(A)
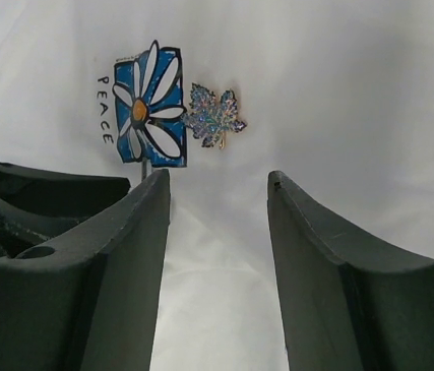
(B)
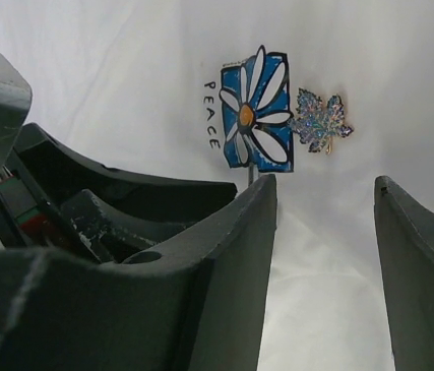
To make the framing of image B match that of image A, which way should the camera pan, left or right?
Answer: right
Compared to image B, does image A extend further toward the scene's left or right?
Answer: right
